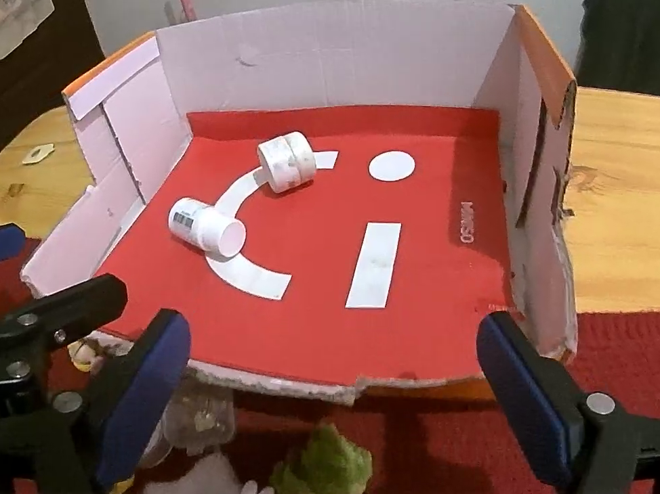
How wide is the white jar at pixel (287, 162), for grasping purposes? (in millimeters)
Somewhere near 35 mm.
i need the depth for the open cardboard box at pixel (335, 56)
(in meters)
0.290 m.
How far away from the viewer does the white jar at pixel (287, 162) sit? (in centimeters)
Roughly 26.9 cm.
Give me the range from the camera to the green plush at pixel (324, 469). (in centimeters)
I'd estimate 13.2 cm.
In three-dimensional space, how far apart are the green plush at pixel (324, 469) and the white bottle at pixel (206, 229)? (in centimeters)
About 15.2 cm apart.
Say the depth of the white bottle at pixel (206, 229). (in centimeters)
About 23.7 cm from the camera.
